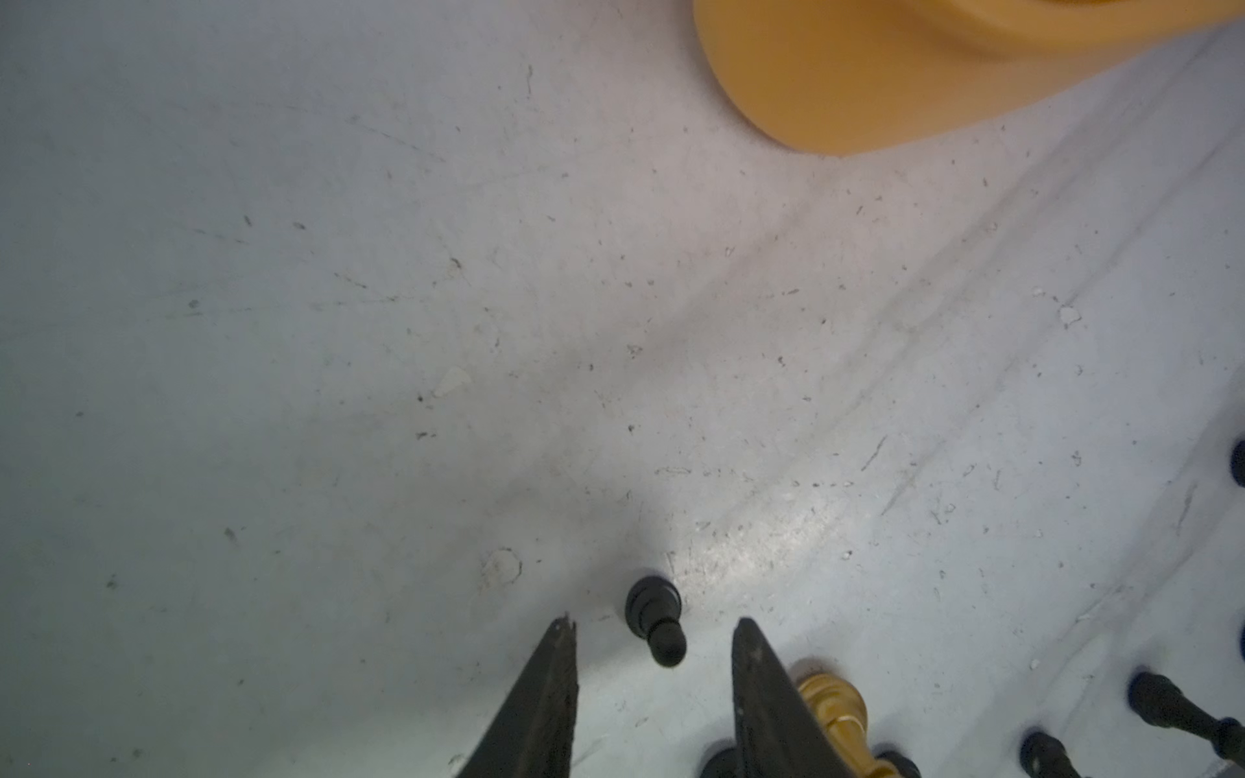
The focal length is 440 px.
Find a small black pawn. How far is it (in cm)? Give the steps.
Position in the image: (654, 603)
Edges: (628, 625), (678, 619)
Size in pixels = √((678 − 628)² + (625 − 619)²) = 50 px
Physical size ≈ 1.4 cm
Depth = focal length × physical size ÷ size in pixels = 440 × 1.4 ÷ 50 = 12.3 cm
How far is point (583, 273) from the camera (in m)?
0.115
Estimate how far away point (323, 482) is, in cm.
10.4
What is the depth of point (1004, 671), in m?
0.150
